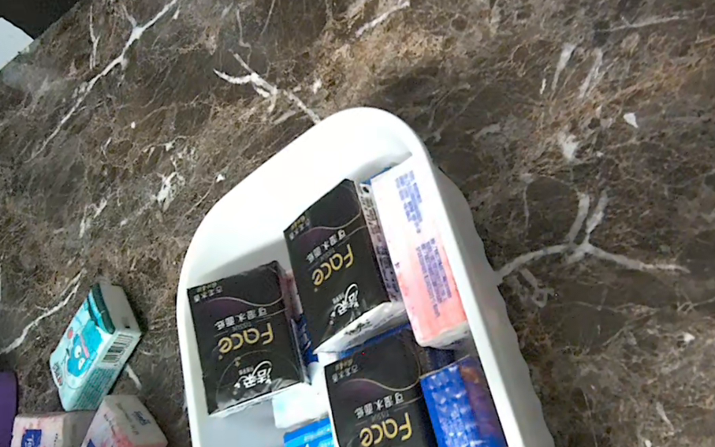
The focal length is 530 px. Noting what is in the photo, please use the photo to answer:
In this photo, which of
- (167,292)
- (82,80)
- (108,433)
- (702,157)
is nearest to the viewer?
(702,157)

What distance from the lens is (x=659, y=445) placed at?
19.5cm

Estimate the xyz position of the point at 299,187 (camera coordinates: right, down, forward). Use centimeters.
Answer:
(-2.8, -1.7, 29.1)

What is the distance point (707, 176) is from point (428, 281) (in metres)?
0.127

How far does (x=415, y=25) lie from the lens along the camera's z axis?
32.8 centimetres

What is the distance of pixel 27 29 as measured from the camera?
0.701m

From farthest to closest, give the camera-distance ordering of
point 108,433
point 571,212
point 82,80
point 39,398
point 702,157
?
point 82,80 > point 39,398 > point 108,433 > point 571,212 > point 702,157

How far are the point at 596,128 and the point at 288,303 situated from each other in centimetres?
17.6

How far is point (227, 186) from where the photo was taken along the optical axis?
1.343ft

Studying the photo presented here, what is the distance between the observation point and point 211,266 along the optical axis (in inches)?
12.22

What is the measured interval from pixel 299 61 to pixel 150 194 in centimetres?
17.0

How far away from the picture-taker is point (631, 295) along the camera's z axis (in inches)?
8.47

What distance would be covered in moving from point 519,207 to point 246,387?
15.7 centimetres

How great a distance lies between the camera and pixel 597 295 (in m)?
0.224

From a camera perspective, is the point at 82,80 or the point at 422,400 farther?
the point at 82,80

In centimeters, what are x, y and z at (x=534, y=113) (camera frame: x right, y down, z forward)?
(9.2, -5.2, 26.5)

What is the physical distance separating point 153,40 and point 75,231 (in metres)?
0.173

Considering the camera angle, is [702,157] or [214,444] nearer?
[702,157]

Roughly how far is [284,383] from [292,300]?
0.147ft

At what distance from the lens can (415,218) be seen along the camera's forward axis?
230 mm

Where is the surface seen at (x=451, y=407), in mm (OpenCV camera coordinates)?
(37, 67, 199)

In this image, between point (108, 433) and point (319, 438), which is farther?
point (108, 433)

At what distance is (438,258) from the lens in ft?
0.718
